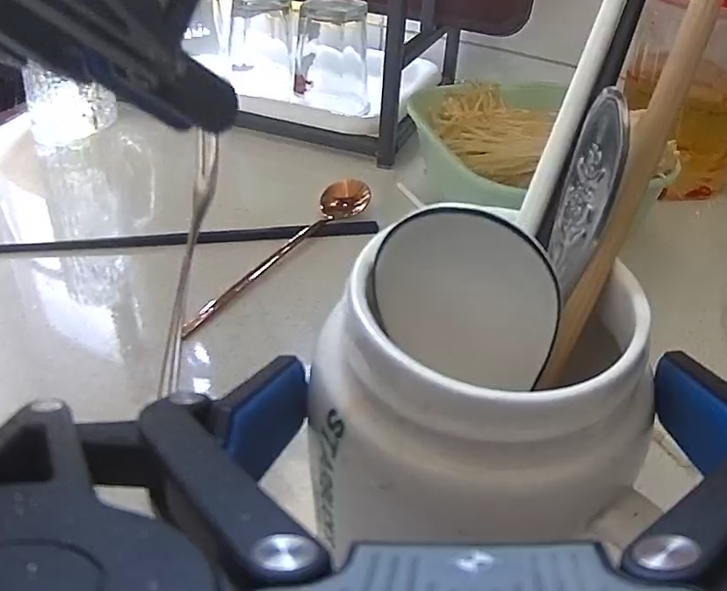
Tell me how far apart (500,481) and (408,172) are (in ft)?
1.139

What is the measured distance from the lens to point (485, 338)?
0.127m

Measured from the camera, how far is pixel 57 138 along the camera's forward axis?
0.450m

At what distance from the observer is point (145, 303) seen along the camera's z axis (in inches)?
12.54

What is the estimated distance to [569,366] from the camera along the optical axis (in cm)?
12.9

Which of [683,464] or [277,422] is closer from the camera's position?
[277,422]

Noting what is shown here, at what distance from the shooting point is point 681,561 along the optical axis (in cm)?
5.6

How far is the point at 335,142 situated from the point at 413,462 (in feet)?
1.201

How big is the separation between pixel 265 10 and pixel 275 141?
0.105 meters

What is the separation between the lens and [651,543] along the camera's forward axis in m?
0.060

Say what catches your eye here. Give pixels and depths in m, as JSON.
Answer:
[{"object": "thin silver utensil", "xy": [185, 263], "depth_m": 0.338}, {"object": "white ceramic jar", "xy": [468, 440], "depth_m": 0.100}]

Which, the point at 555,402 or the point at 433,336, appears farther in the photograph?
the point at 433,336

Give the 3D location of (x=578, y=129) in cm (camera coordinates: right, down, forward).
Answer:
(5.1, -3.9, 14.6)

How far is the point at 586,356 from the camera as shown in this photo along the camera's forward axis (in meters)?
0.128

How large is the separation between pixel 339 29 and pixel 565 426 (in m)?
0.410

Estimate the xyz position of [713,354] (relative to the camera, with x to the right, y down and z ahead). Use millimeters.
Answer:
(175, 34, 297)

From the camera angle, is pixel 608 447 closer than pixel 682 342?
Yes

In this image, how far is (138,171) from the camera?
42.1 cm
